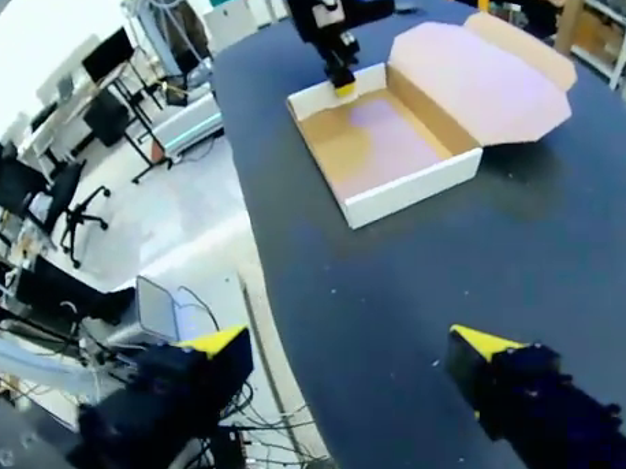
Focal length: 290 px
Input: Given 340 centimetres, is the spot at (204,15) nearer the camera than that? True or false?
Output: true
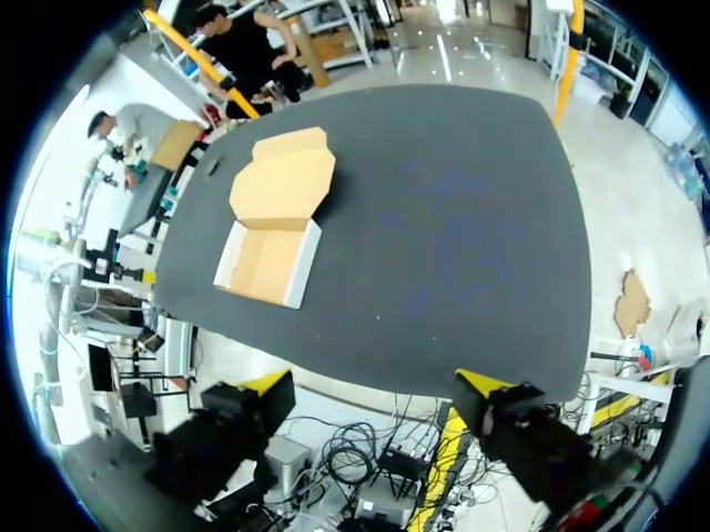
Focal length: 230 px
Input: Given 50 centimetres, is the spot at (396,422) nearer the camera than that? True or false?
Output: false
